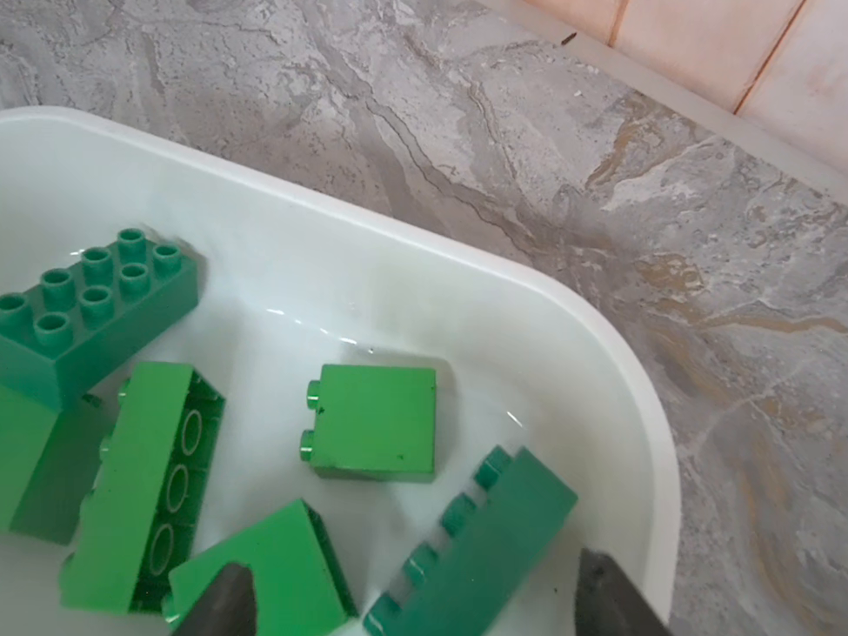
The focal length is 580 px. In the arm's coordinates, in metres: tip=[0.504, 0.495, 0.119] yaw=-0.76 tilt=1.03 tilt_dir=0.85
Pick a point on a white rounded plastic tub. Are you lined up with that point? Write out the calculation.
White rounded plastic tub: at (378, 253)
Spot straight below the gripper: (414, 613)
Offset right in the image ≈ -0.008 m
Offset up in the image ≈ 0.086 m
Image right, in the arm's axes = (cos(yaw), sin(yaw)) = (cos(-0.76), sin(-0.76)) = (0.725, -0.689)
Image up, in the arm's axes = (-sin(yaw), cos(yaw)) = (0.689, 0.725)
Move = offset right × image right + offset up × image up = -0.008 × (0.725, -0.689) + 0.086 × (0.689, 0.725) = (0.053, 0.068) m
Target = tip + move = (0.504, 0.495) + (0.053, 0.068) = (0.557, 0.563) m
Distance to move = √(0.053² + 0.068²) = 0.086 m
Lined up (within 0.02 m)? 0.086 ≥ 0.02, so no
